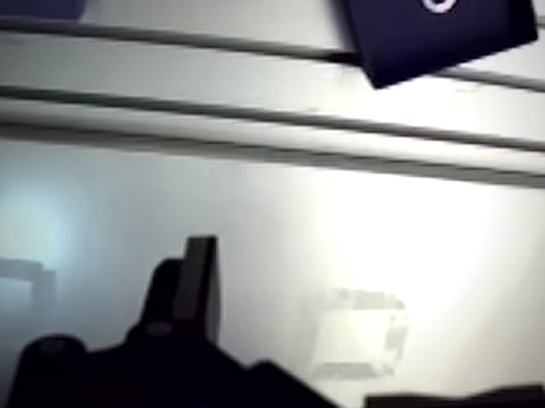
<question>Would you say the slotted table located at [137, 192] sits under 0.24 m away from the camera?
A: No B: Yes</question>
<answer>A</answer>
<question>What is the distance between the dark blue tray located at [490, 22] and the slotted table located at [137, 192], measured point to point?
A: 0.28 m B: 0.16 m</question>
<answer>A</answer>
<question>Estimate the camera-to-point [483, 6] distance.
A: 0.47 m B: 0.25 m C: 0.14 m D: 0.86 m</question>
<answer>A</answer>
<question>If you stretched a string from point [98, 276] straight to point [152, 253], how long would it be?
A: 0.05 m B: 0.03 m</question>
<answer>A</answer>
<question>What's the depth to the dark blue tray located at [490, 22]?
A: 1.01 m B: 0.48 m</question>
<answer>B</answer>
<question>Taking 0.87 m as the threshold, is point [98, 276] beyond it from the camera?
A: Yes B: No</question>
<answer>B</answer>
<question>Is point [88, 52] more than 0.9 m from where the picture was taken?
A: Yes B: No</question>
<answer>B</answer>
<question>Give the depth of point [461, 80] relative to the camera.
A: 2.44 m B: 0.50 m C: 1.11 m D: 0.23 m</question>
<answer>B</answer>
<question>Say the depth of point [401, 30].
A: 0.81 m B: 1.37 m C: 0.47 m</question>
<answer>C</answer>
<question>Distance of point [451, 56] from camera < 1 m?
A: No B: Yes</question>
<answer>B</answer>
